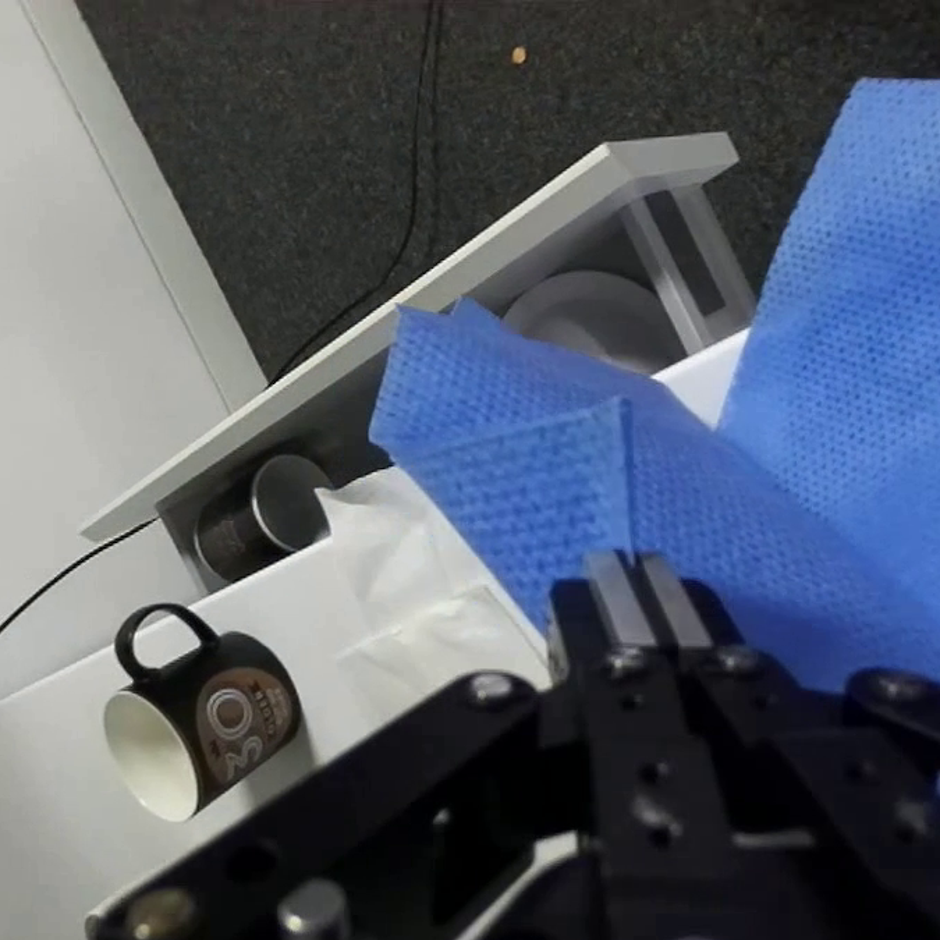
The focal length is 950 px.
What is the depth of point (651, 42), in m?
1.253
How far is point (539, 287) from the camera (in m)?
0.640
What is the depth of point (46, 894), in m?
0.987
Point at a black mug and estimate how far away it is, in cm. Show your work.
Position in the image: (205, 715)
Edges: (112, 751), (260, 643)
Size in pixels = sqrt((260 - 112)^2 + (751 - 643)^2) = 183 px
Physical size: about 11.3 cm
Depth = focal length * physical size / size in pixels = 950 * 11.3 / 183 = 58.7 cm
